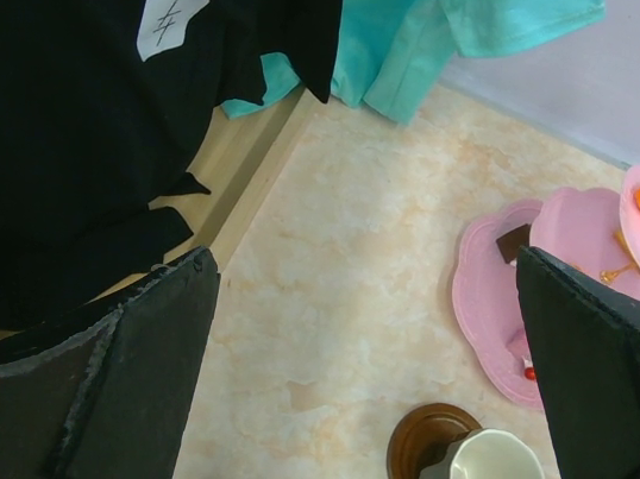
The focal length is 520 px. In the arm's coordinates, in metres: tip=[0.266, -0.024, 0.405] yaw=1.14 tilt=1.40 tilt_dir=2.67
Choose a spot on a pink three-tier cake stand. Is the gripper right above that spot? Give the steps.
Pink three-tier cake stand: at (568, 229)
Spot straight below the gripper: (255, 419)
Offset right in the image ≈ 0.292 m
Offset up in the image ≈ 0.179 m
Image right, in the arm's axes = (cos(yaw), sin(yaw)) = (cos(1.14), sin(1.14)) = (0.418, 0.909)
Image up, in the arm's axes = (-sin(yaw), cos(yaw)) = (-0.909, 0.418)
Move = offset right · image right + offset up · image up = 0.292 · (0.418, 0.909) + 0.179 · (-0.909, 0.418) = (-0.041, 0.340) m
Goal = tip + move = (0.266, -0.024) + (-0.041, 0.340) = (0.225, 0.316) m
Length of the move = √((-0.041)² + 0.340²) = 0.342 m
Lined up (within 0.02 m)? 0.342 ≥ 0.02, so no
